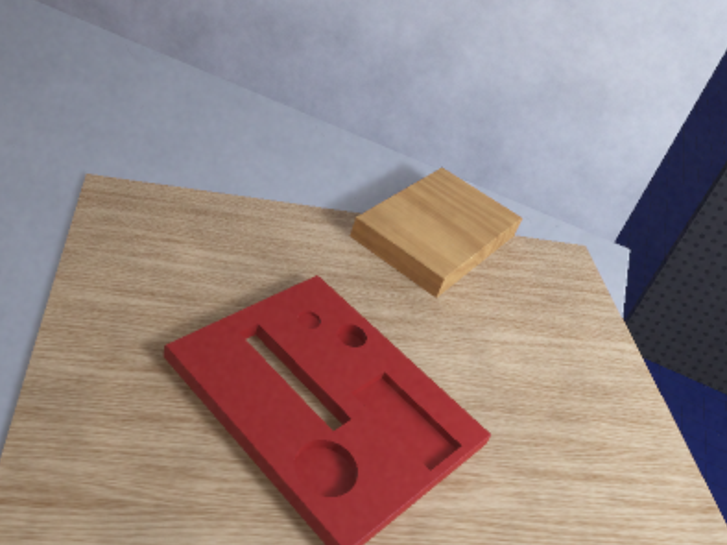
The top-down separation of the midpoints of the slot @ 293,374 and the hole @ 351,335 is 0.064 m.
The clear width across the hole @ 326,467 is 0.042 m.
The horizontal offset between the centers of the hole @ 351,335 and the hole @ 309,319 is 0.035 m.
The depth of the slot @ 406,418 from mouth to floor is 0.007 m.
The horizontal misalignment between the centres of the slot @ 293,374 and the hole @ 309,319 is 0.057 m.
